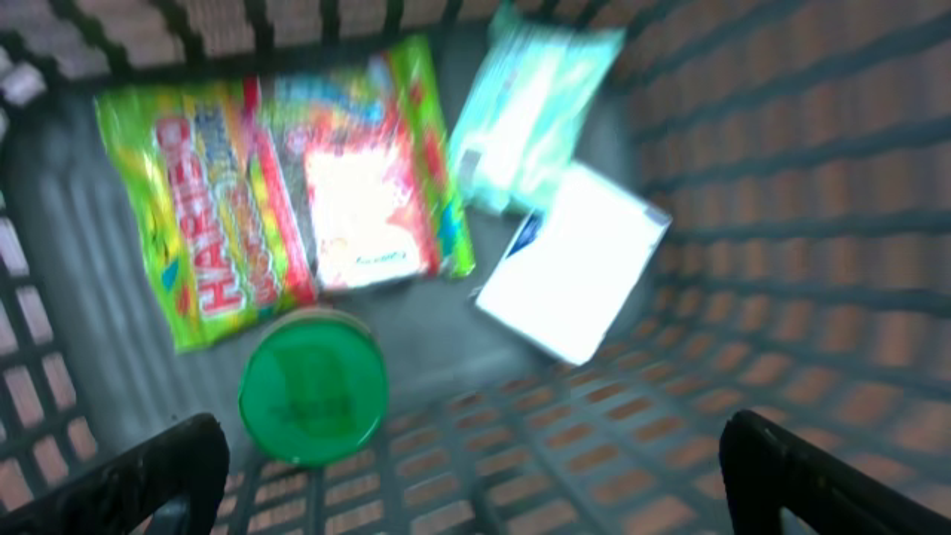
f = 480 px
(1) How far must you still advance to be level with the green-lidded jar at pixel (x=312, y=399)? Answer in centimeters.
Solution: approx. 9.7 centimeters
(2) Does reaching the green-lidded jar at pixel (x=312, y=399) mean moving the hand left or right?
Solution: left
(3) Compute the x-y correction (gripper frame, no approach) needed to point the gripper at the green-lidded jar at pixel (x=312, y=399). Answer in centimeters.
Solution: left: 7.3 centimeters, then down: 7.6 centimeters
